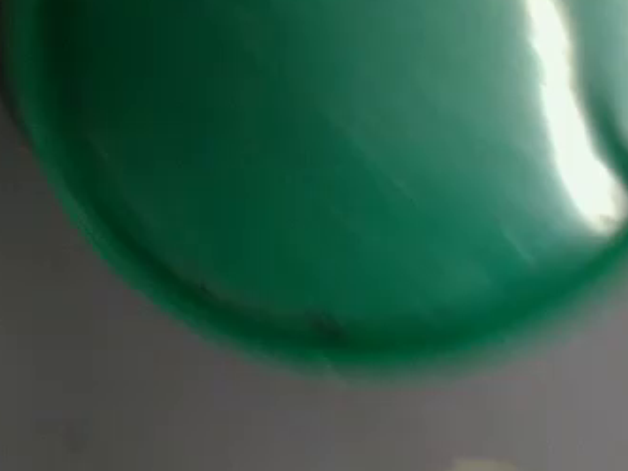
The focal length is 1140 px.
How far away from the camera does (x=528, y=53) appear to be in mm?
149

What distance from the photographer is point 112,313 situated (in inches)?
6.85

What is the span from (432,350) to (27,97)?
0.067 meters

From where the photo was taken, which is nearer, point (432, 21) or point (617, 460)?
point (432, 21)

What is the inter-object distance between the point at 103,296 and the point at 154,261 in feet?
0.035

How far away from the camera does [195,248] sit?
16.4 centimetres

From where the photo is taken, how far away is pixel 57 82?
0.504 ft

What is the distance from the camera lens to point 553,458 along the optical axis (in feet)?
0.644

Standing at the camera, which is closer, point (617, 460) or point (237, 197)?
point (237, 197)

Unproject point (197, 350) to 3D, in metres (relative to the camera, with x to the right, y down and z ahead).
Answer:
(-0.018, 0.018, 0.177)

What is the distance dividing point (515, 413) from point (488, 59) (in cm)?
6.8

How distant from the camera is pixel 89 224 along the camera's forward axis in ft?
0.523

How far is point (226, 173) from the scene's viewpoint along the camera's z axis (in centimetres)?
15.8

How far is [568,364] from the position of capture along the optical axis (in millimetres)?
187

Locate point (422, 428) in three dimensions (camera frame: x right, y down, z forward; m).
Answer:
(0.018, 0.032, 0.191)

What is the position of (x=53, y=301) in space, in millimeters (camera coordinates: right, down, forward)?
(-38, 10, 173)

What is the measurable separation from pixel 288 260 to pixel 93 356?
36 millimetres

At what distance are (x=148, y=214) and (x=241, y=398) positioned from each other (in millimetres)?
36

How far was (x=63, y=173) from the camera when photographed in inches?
6.21
